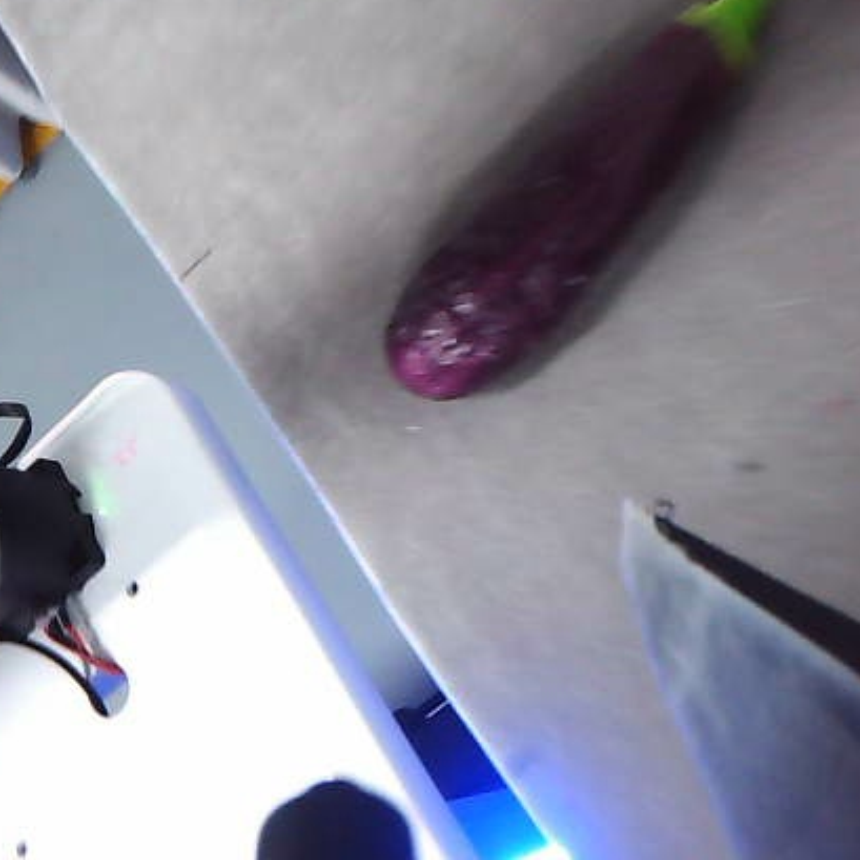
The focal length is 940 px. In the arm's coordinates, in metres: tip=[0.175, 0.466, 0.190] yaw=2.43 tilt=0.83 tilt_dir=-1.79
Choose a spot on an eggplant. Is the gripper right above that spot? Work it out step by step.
Eggplant: pixel (558, 198)
Where the gripper would land: (590, 615)
Error right in the image ≈ 0.008 m, ignoring height (the point only appears left of the landing spot because of the viewpoint)
Error up in the image ≈ 0.121 m
Image right, in the arm's axes = (cos(yaw), sin(yaw)) = (cos(2.43), sin(2.43)) = (-0.757, 0.653)
Image up, in the arm's axes = (-sin(yaw), cos(yaw)) = (-0.653, -0.757)
Move = error right * image right + error up * image up = 0.008 * (-0.757, 0.653) + 0.121 * (-0.653, -0.757) = (-0.085, -0.086) m
New position = tip + move = (0.175, 0.466) + (-0.085, -0.086) = (0.090, 0.380) m
Distance to move = sqrt((-0.085)^2 + (-0.086)^2) = 0.121 m
Lined up (within 0.02 m)? 0.121 >= 0.02, so no
